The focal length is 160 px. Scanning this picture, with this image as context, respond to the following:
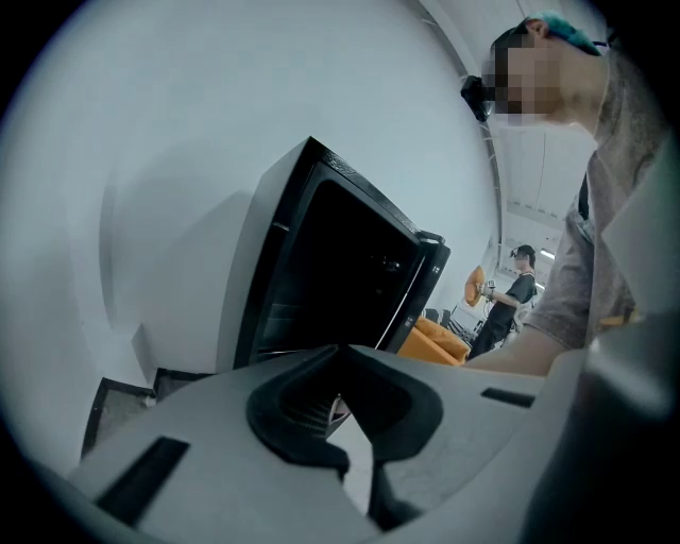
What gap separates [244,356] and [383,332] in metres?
0.345

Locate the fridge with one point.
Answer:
(329, 277)

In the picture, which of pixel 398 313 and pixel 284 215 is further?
pixel 398 313

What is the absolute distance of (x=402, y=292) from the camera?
0.405 m

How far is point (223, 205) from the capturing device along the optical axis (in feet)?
1.383

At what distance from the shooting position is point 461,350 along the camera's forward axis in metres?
0.947

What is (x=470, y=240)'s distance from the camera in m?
1.707

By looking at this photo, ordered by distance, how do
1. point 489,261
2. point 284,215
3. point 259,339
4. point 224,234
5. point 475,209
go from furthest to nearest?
point 489,261, point 475,209, point 224,234, point 259,339, point 284,215

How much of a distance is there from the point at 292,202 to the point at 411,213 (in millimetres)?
914

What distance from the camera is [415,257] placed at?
0.390 meters

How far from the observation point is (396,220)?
27.9 centimetres

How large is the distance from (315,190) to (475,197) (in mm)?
2098

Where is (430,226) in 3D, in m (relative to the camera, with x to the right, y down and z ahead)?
(0.666, -0.317, 1.068)

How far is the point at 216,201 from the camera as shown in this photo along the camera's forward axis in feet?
1.325

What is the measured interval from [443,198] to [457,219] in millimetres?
420

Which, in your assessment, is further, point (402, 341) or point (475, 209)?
point (475, 209)

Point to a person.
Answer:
(511, 302)

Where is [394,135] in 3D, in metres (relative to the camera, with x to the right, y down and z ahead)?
(0.264, -0.654, 0.621)

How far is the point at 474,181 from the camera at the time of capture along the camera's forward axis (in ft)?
4.147
